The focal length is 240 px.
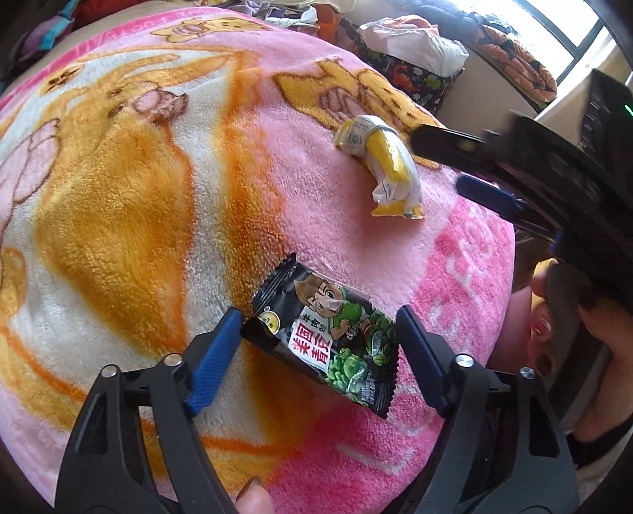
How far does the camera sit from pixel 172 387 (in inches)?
2.20

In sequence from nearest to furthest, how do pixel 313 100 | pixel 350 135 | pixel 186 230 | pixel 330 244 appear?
pixel 186 230 < pixel 330 244 < pixel 350 135 < pixel 313 100

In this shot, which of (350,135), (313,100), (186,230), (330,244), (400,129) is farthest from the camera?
(400,129)

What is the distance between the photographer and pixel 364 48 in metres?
0.781

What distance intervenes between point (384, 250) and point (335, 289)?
0.057 meters

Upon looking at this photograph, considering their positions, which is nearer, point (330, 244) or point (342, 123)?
point (330, 244)

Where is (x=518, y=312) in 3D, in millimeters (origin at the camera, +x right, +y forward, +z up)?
(223, 193, -67)

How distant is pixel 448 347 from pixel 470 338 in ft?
0.347

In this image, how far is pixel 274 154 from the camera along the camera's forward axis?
15.0 centimetres

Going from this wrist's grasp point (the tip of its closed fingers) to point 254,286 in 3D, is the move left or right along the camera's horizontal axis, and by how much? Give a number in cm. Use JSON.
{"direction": "left", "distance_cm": 2.9}

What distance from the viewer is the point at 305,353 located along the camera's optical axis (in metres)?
0.089

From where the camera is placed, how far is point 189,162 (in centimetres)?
12.1

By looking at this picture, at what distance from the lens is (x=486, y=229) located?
0.218 metres

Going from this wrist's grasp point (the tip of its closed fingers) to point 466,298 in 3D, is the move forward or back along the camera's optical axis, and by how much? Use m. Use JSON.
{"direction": "forward", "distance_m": 0.033}

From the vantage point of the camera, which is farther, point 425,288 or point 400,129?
point 400,129

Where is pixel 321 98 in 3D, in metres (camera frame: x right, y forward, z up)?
(0.006, 0.205, 0.151)

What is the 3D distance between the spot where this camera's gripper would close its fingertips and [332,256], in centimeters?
3.3

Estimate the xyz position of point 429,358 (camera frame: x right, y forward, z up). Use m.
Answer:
(0.040, 0.074, -0.038)

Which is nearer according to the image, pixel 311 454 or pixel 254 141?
pixel 311 454

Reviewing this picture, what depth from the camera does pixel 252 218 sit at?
12.3 centimetres

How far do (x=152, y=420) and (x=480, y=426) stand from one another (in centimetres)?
12.4

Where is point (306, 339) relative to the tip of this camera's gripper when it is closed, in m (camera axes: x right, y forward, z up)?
(-0.003, -0.036, -0.001)

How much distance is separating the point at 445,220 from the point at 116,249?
0.783 ft

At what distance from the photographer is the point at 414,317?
9.8cm

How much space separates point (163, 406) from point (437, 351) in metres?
0.091

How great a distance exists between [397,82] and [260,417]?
114.5 centimetres

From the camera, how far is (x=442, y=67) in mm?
689
